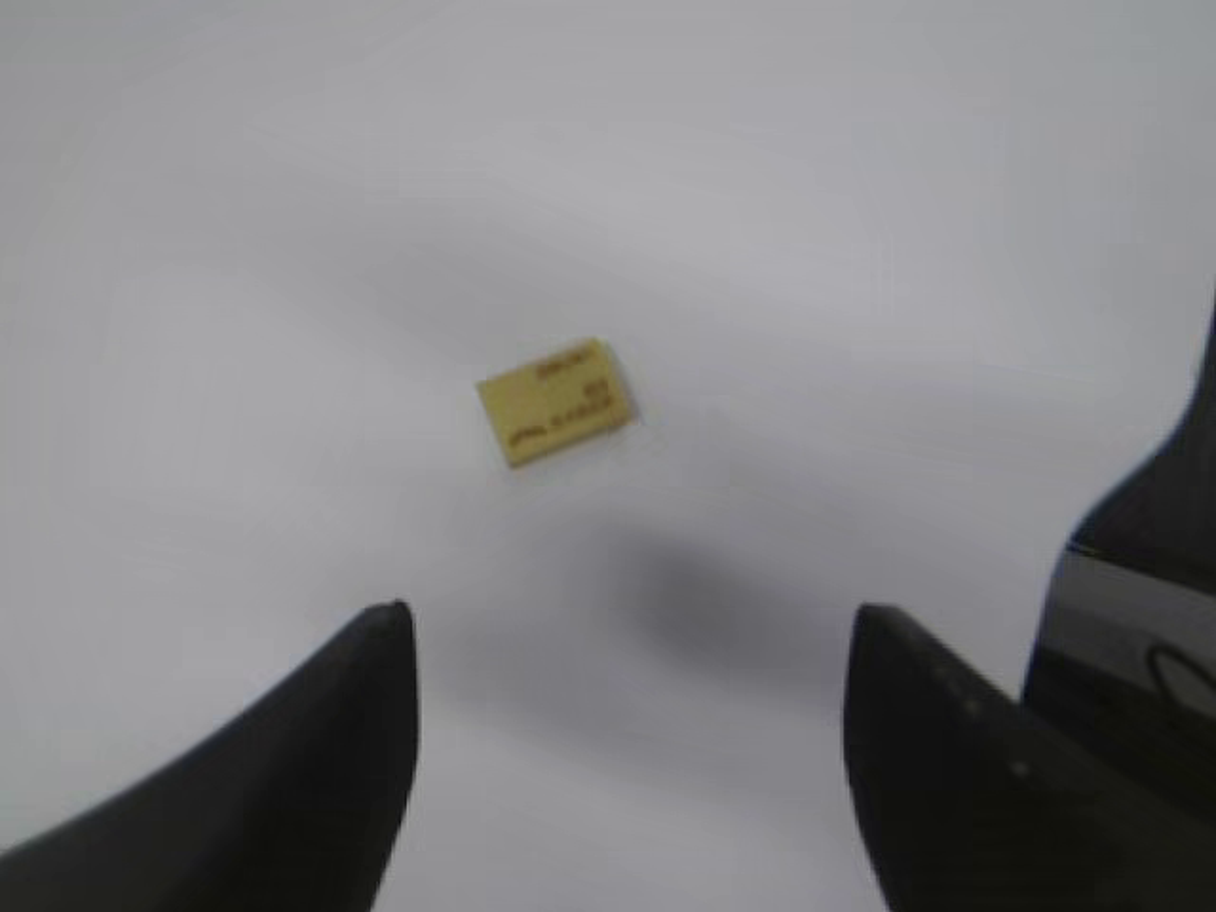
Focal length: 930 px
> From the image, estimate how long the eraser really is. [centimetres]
~3.4 cm.
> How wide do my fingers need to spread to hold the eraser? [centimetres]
~2.2 cm.
